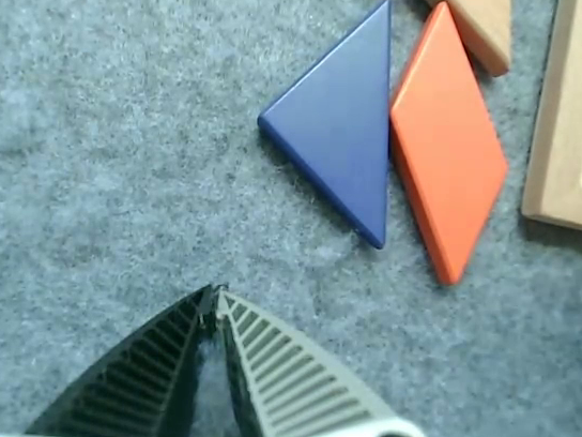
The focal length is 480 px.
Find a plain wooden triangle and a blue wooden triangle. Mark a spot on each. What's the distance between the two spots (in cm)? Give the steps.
Plain wooden triangle: at (474, 8), depth ≈ 12.7 cm
Blue wooden triangle: at (339, 132), depth ≈ 12.5 cm
Difference across the image ≈ 4.9 cm
Depth difference = 12.7 − 12.5 = 0.2 cm
Straight-line distance = √(difference across the image² + depth difference²) = √(4.9² + 0.2²) = 4.9 cm
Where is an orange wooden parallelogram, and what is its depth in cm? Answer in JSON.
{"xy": [447, 148], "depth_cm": 12.7}
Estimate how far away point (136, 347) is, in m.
0.102
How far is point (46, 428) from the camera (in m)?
0.081
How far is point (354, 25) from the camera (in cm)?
13.5
